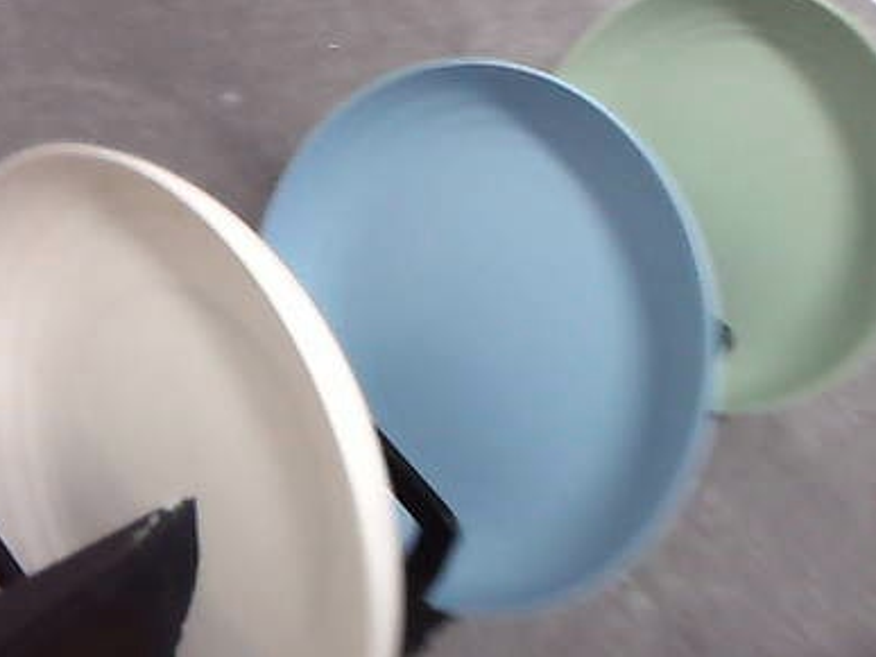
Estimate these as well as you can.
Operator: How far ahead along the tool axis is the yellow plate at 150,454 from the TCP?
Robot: 18.7 cm
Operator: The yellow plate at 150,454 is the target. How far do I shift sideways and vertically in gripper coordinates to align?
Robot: left by 12.7 cm, then down by 8.3 cm
